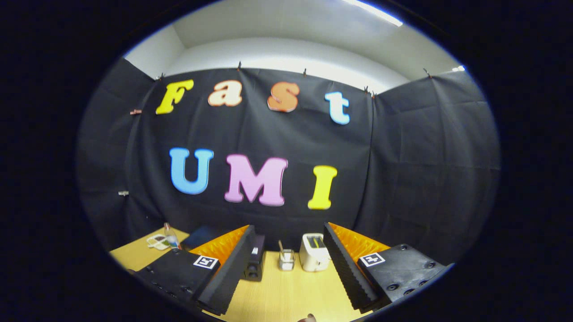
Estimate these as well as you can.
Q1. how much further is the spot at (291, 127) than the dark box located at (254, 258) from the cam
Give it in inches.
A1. Around 14.3 in, I think.

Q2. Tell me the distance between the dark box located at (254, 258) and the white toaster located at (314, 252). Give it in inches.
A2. Just about 10.7 in.

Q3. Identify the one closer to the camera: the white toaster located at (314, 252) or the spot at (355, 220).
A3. The white toaster located at (314, 252), I think.

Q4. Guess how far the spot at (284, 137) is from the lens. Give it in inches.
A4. Looks like 30.5 in.

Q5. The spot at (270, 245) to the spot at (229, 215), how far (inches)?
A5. About 13.7 in apart.

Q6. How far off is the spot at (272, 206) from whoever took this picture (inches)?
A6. 30.8 in.

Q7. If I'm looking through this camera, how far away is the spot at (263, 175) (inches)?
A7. I'd say 30.0 in.

